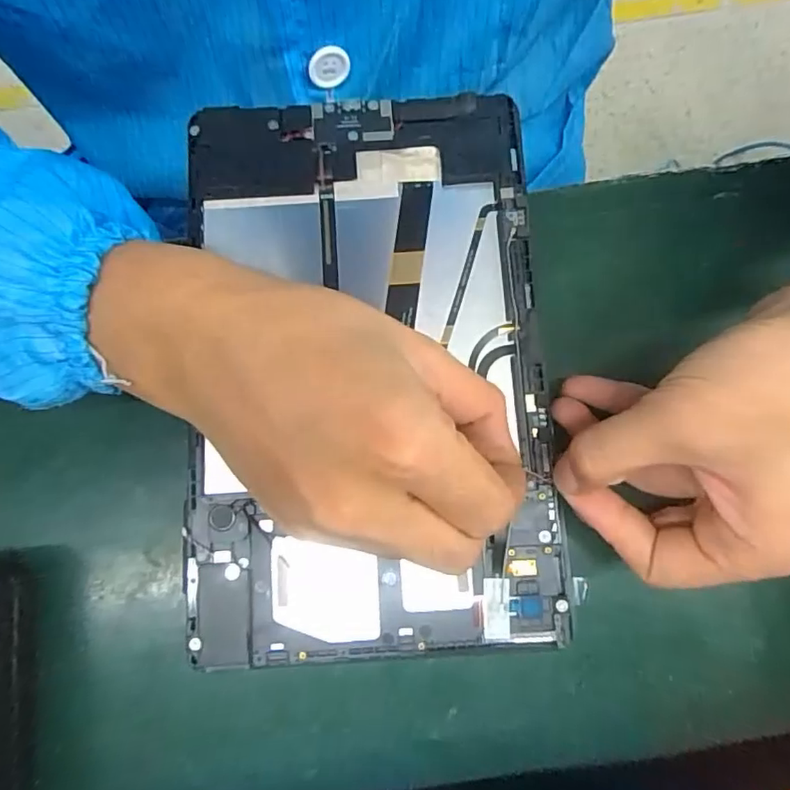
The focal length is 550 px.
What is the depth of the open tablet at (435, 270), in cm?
23.4
